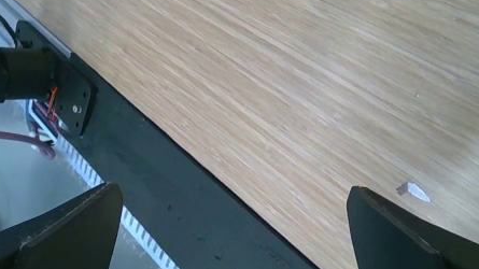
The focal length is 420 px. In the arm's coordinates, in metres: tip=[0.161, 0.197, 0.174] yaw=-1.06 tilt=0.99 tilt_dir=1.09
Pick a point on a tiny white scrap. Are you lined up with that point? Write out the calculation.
Tiny white scrap: pixel (413, 192)
Spot straight below the gripper: (396, 148)
Error right in the picture ≈ 0.012 m
Error up in the picture ≈ -0.027 m
Picture right, in the arm's axes = (cos(yaw), sin(yaw)) = (cos(-1.06), sin(-1.06)) = (0.489, -0.872)
Picture up, in the arm's axes = (-sin(yaw), cos(yaw)) = (0.872, 0.489)
Move = error right * picture right + error up * picture up = 0.012 * (0.489, -0.872) + (-0.027) * (0.872, 0.489) = (-0.018, -0.024) m
Target = tip + move = (0.161, 0.197) + (-0.018, -0.024) = (0.143, 0.173) m
Distance to move = sqrt((-0.018)^2 + (-0.024)^2) = 0.030 m
Lined up (within 0.02 m)? 0.030 >= 0.02, so no
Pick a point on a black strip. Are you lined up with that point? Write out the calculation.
Black strip: pixel (216, 236)
Spot straight below the gripper: (396, 148)
Error right in the picture ≈ -0.158 m
Error up in the picture ≈ -0.094 m
Picture right, in the arm's axes = (cos(yaw), sin(yaw)) = (cos(-1.06), sin(-1.06)) = (0.489, -0.872)
Picture up, in the arm's axes = (-sin(yaw), cos(yaw)) = (0.872, 0.489)
Move = error right * picture right + error up * picture up = -0.158 * (0.489, -0.872) + (-0.094) * (0.872, 0.489) = (-0.159, 0.092) m
Target = tip + move = (0.161, 0.197) + (-0.159, 0.092) = (0.002, 0.289) m
Distance to move = sqrt((-0.159)^2 + 0.092^2) = 0.184 m
Lined up (within 0.02 m)? 0.184 >= 0.02, so no
